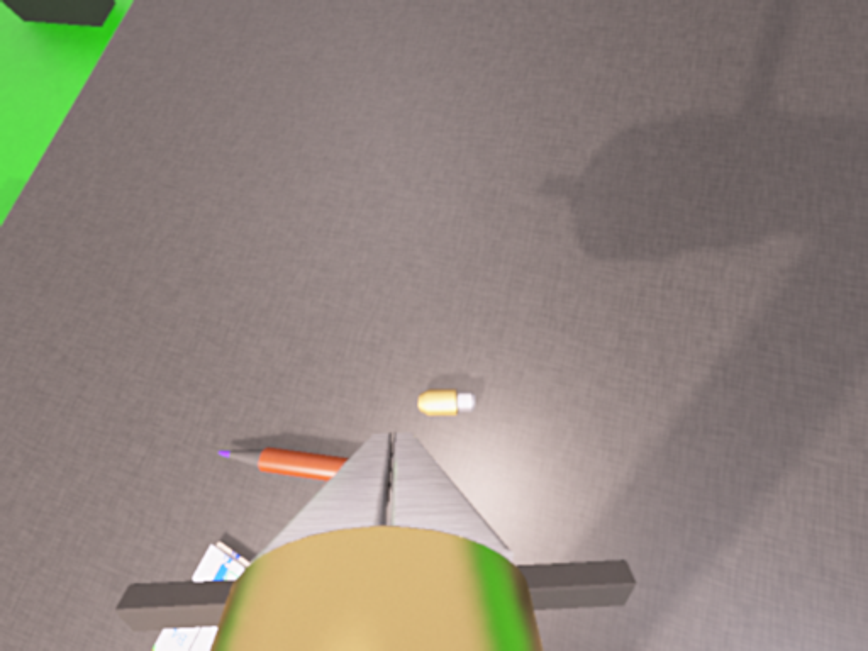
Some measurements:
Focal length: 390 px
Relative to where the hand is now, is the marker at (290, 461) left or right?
Left.
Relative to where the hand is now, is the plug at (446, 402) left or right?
Right.
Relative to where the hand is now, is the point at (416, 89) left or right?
Right.
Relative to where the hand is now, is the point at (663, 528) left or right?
Right.
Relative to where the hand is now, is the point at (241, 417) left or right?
Left.
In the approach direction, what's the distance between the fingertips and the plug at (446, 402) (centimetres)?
Roughly 12.6cm.
